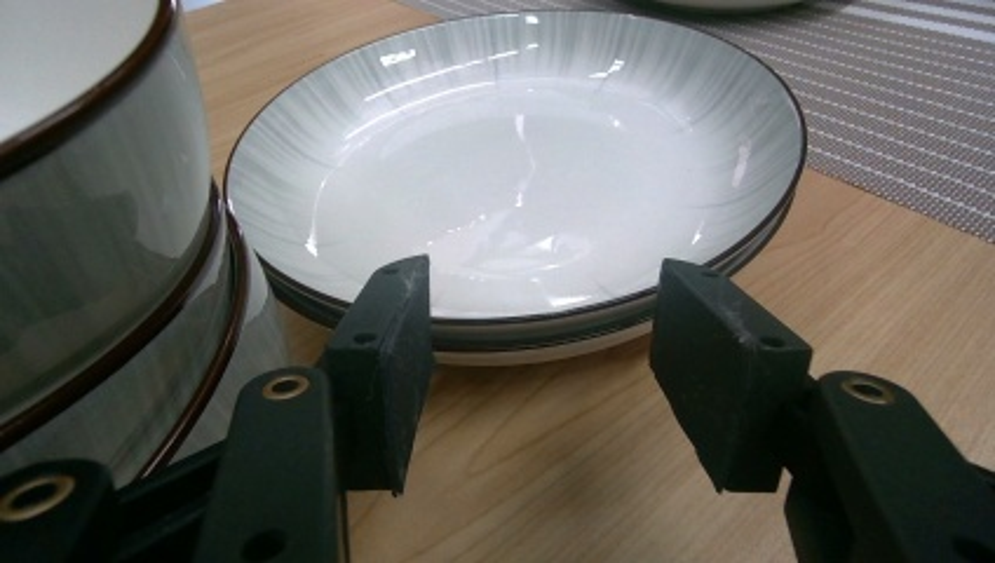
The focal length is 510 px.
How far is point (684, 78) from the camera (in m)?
0.20
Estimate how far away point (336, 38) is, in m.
0.34
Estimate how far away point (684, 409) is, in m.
0.09
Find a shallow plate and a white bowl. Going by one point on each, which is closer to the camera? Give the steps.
Shallow plate: pixel (557, 146), depth ≈ 20.3 cm
White bowl: pixel (104, 158), depth ≈ 4.9 cm
Comparison: 4.9 < 20.3
Closer: white bowl
